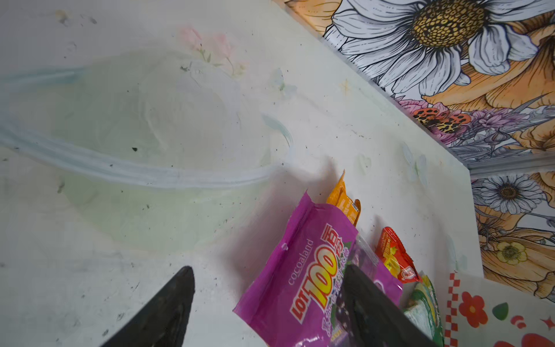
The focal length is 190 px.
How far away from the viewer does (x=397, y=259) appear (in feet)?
0.95

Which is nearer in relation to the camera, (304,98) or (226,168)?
(226,168)

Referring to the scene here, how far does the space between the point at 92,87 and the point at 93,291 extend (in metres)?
0.15

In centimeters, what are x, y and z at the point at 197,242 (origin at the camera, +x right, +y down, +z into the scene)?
(-6.9, 6.6, 18.3)

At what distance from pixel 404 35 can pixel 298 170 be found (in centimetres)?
31.4

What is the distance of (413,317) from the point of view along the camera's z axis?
28.2 centimetres

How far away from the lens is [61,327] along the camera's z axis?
0.432 ft

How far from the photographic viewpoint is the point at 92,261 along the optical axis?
0.14 metres

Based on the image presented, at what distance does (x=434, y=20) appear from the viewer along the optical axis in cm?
31.8

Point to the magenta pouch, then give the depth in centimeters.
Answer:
(303,270), 16.9 centimeters

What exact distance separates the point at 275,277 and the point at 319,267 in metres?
0.04

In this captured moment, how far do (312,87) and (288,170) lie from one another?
0.14m

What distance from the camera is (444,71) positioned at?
39.2cm

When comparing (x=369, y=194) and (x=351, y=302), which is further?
(x=369, y=194)

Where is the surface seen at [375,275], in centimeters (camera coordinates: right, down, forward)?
(11.7, 11.2, 21.7)

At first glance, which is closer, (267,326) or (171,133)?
(267,326)

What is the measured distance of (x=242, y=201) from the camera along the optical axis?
0.697 feet

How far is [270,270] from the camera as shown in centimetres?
17.1
